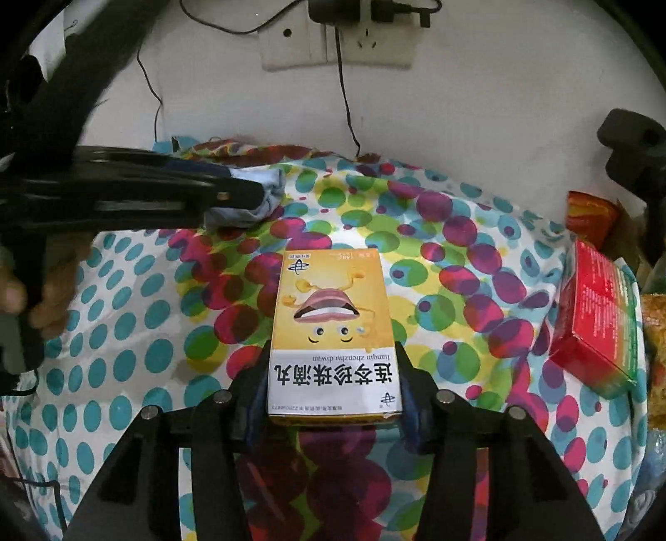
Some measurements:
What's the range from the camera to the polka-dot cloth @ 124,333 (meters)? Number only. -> 0.143
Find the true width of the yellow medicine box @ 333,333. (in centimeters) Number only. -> 4.9
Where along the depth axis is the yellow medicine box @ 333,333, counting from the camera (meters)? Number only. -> 0.102
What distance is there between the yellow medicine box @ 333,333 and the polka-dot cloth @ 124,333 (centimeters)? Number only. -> 16.1
